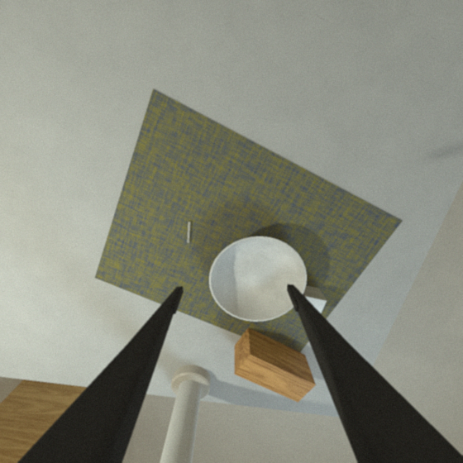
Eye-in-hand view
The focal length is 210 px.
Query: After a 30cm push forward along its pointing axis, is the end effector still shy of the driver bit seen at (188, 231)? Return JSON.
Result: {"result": false}
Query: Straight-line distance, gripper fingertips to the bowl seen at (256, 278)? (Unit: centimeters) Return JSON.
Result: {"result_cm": 27.0}
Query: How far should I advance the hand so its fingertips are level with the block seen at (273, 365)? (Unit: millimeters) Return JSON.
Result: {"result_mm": 163}
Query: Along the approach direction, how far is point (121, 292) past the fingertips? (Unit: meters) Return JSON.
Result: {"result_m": 0.237}
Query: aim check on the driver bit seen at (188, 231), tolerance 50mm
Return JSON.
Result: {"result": false}
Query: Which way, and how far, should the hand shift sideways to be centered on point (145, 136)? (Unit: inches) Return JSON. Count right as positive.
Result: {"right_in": -5.5}
